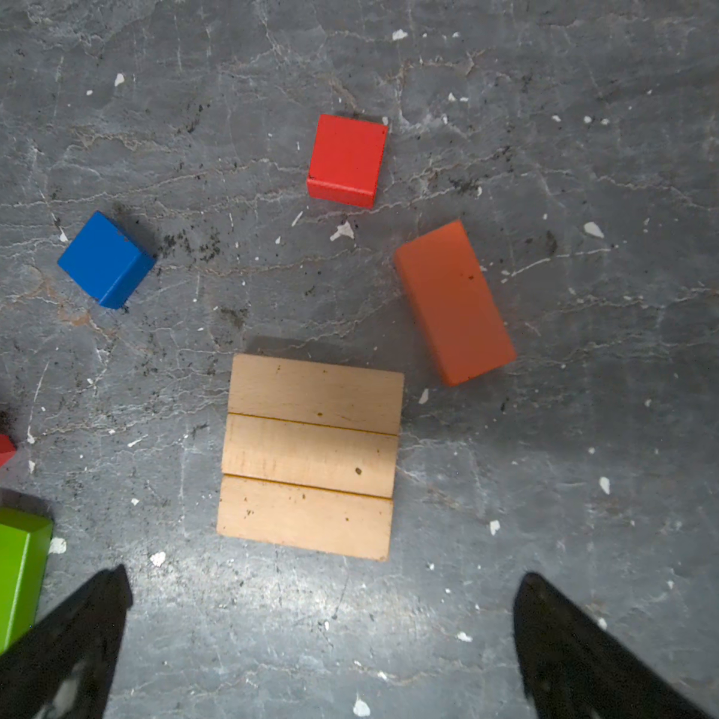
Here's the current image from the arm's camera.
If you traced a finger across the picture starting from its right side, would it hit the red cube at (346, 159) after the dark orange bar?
Yes

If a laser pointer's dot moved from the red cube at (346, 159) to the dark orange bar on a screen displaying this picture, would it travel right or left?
Right

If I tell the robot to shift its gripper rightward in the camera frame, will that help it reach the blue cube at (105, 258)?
No

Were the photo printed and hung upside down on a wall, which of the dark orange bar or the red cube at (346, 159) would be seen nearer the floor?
The red cube

